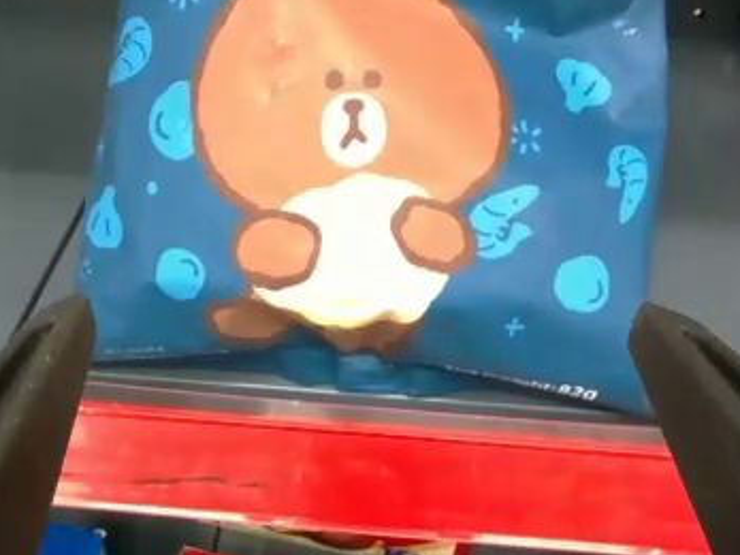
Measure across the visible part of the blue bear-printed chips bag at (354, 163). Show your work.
True size ≈ 16.3 cm
Opposite edges: (101, 146), (654, 185)
Size in pixels = √((654 - 101)² + (185 - 146)²) = 554 px
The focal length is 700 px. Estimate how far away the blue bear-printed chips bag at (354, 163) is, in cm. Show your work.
Depth = focal length × true size / size in pixels = 700 × 16.3 / 554 = 20.6 cm
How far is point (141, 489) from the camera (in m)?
0.249
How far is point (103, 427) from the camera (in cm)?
24.1
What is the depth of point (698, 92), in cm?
36.7
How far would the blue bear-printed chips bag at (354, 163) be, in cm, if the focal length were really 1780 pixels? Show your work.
Depth = focal length × true size / size in pixels = 1780 × 16.3 / 554 = 52.4 cm
